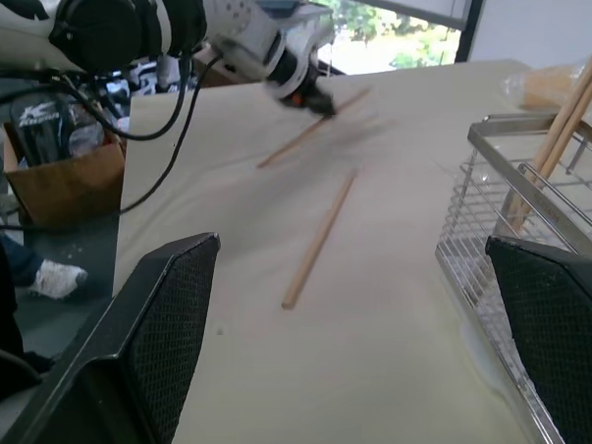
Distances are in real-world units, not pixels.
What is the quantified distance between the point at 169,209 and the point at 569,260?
15.85 inches

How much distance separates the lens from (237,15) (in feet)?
1.24

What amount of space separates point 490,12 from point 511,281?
1.17 m

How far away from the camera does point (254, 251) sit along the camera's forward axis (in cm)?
37.8

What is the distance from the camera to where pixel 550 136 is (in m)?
0.27

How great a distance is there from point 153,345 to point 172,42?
332 millimetres

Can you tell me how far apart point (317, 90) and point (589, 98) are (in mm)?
305

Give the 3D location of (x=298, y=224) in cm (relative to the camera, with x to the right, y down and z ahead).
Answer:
(0.3, 0.3, 41.0)

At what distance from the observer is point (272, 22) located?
418mm

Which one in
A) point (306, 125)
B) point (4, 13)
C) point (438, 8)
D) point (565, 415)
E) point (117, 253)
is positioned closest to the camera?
point (565, 415)

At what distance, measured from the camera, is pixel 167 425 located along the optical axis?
6.7 cm

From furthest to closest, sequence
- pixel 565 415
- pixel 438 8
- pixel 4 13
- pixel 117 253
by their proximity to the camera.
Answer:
pixel 438 8, pixel 117 253, pixel 4 13, pixel 565 415

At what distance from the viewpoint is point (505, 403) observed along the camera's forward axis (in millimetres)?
263

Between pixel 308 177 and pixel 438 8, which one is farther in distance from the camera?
pixel 438 8

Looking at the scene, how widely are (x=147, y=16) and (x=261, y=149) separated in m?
0.25

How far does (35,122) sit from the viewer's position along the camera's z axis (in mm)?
1219

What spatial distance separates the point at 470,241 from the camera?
333 mm

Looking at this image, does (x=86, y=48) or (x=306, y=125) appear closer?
(x=86, y=48)

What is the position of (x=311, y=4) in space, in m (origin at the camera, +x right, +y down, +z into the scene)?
(0.053, -0.742, 1.320)

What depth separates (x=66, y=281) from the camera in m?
1.10

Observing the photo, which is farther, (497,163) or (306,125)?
(306,125)

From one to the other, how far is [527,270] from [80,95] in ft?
1.10

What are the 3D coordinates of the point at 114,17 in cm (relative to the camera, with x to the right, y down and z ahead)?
(-13.3, -15.0, 28.1)
